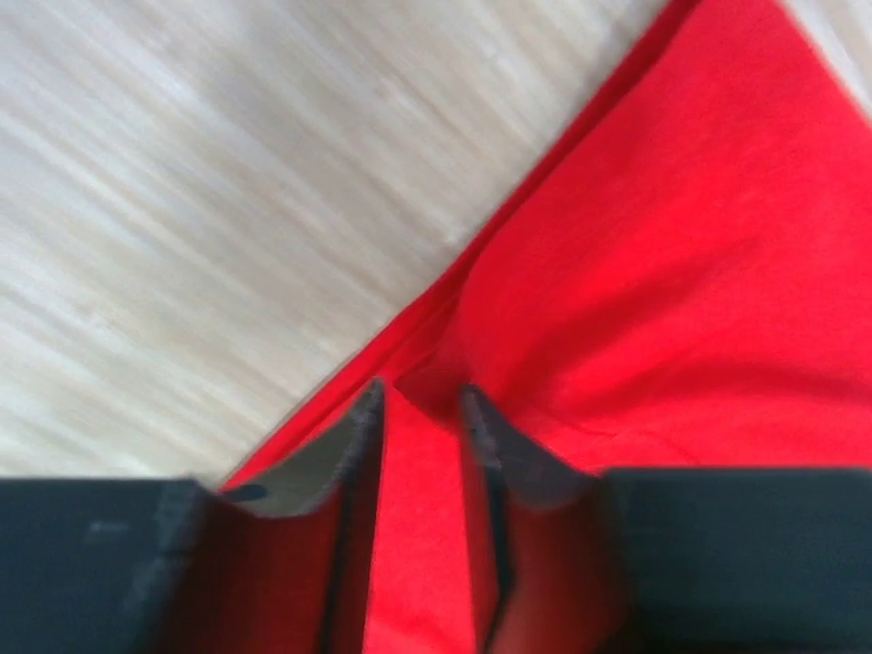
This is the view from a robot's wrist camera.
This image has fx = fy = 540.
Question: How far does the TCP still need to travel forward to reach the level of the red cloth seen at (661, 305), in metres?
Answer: Around 0.033 m

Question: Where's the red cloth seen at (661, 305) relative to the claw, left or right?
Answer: Right

